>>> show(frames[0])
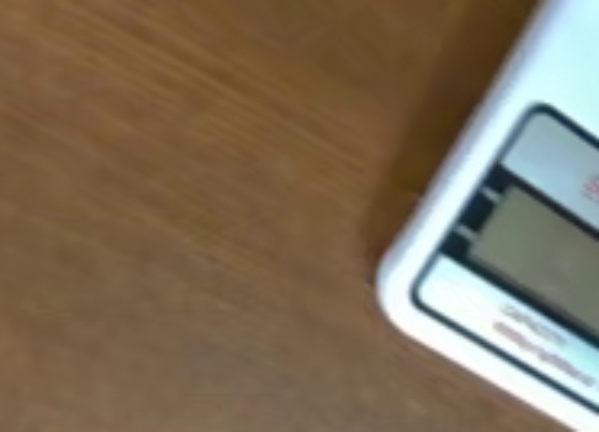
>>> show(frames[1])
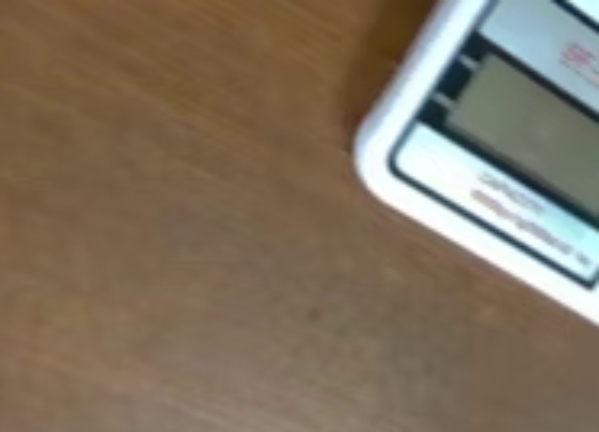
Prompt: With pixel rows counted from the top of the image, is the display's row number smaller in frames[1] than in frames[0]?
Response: yes

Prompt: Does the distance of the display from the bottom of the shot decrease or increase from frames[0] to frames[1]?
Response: increase

